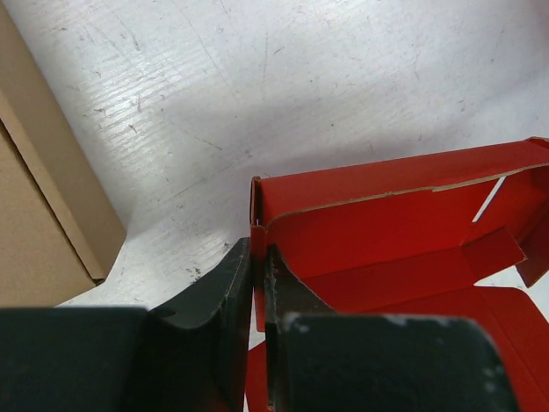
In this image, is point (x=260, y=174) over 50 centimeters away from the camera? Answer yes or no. no
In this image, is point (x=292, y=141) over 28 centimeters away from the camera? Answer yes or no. no
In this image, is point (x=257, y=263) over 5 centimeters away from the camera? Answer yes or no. yes
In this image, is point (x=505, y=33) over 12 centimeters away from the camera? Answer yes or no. yes
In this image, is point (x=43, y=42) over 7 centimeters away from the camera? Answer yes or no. yes
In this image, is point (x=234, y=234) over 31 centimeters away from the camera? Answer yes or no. no
